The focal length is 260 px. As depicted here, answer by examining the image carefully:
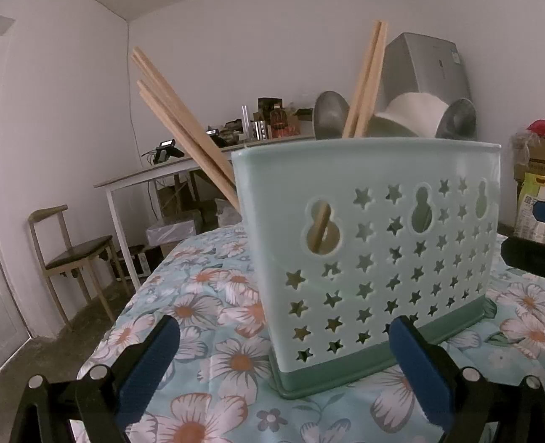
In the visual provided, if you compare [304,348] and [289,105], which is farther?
[289,105]

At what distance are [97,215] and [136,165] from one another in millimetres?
816

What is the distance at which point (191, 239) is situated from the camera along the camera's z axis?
0.544 meters

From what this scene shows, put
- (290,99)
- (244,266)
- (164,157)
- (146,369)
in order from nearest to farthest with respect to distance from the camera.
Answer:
(146,369), (244,266), (164,157), (290,99)

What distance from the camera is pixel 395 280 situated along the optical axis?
0.415ft

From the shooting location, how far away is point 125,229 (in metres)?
2.133

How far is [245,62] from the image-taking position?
7.079ft

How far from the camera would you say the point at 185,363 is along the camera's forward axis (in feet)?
0.522

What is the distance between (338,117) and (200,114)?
8.088 feet

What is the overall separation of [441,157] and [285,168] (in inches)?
3.48

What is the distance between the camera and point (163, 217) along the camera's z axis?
69.30 inches

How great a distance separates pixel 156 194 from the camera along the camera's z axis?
5.891 ft

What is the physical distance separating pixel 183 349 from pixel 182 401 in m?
0.054

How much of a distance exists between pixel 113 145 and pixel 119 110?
428 mm

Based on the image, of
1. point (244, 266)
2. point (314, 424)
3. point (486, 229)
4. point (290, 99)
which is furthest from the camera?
point (290, 99)

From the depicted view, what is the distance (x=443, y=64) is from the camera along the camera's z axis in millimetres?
1517

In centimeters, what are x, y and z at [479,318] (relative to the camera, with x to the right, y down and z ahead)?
(16.9, 7.4, 14.8)

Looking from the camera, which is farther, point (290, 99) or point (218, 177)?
point (290, 99)

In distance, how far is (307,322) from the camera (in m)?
0.121

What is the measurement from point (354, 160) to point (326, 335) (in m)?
0.090

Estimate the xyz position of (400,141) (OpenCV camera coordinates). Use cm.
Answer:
(6.2, -4.0, 11.0)

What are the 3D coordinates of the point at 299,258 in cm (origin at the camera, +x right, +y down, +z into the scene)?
(1.2, 1.6, 11.3)
